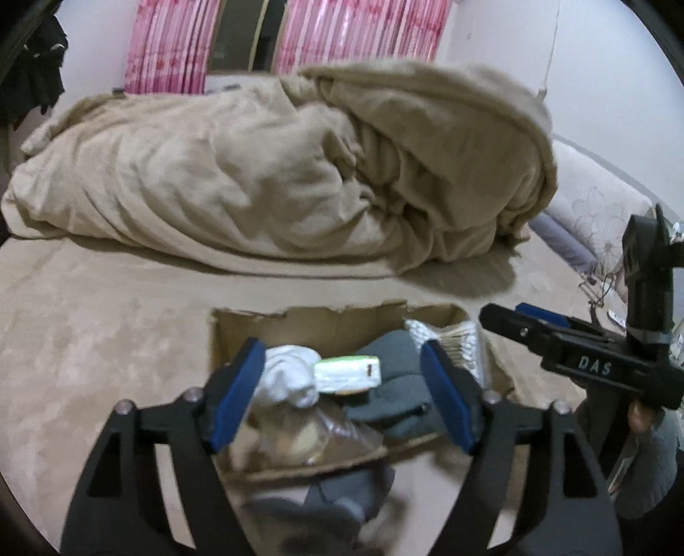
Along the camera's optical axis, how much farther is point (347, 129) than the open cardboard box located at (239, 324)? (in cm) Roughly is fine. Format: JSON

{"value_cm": 13}

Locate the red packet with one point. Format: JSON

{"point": null}

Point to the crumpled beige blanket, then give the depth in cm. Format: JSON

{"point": [299, 170], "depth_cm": 28}

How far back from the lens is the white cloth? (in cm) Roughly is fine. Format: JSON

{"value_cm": 15}

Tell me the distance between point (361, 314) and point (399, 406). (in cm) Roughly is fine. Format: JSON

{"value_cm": 9}

